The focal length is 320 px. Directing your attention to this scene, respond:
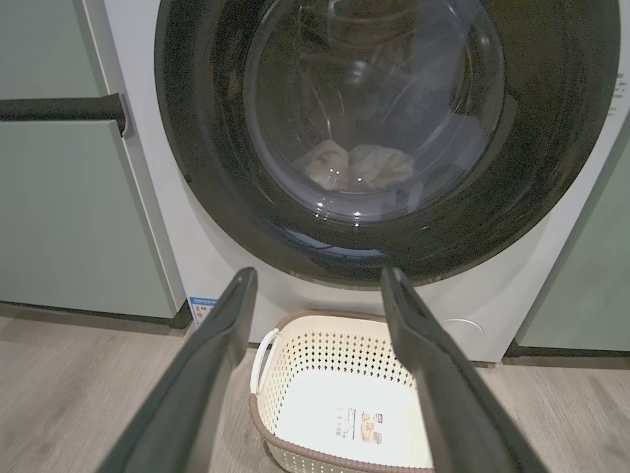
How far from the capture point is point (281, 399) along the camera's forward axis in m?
0.549

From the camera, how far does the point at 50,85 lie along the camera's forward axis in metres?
0.386

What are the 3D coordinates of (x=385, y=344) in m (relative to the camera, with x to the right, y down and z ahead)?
(0.121, 0.186, 0.551)

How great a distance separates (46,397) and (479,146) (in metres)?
0.846

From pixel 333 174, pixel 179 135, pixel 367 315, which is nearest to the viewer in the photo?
pixel 179 135

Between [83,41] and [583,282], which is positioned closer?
[83,41]

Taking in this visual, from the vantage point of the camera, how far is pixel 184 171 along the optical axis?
1.294 feet

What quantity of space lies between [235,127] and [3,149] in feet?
1.190

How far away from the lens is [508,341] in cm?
56.0

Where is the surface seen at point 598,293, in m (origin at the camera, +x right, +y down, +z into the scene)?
(0.434, 0.089, 0.474)

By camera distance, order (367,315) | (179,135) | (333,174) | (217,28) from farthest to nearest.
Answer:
(367,315) > (333,174) > (179,135) > (217,28)

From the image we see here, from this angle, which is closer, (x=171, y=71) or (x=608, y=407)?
(x=171, y=71)

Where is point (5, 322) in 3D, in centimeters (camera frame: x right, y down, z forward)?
(-74.7, 20.7, 75.7)

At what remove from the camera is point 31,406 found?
23.02 inches

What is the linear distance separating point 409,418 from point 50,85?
27.89 inches

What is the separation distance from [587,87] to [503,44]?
89mm

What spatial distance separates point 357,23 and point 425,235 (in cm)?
25.8

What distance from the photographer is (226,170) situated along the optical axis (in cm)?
39.6

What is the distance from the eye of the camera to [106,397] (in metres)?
0.599

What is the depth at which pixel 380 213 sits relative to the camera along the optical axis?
444 millimetres

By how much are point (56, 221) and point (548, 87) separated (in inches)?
27.43

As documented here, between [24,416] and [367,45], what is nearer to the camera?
[367,45]

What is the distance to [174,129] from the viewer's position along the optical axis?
14.27 inches
